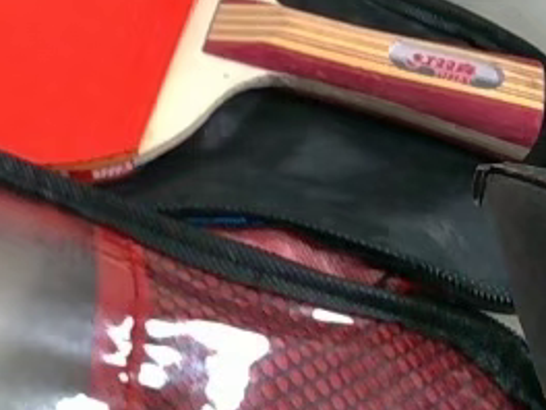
The surface at <336, 56> is at a depth of 8.2 inches.
Measured from the camera, the surface at <129, 259> is 6.0 inches away.
The surface at <379, 350> lies at roughly 6.5 inches from the camera.
Comparing the surface at <323, 359> with the surface at <458, 98>, the object at greater depth is the surface at <458, 98>.
Of the surface at <441, 313> and the surface at <321, 7>, the one in front from the camera's view is the surface at <441, 313>.
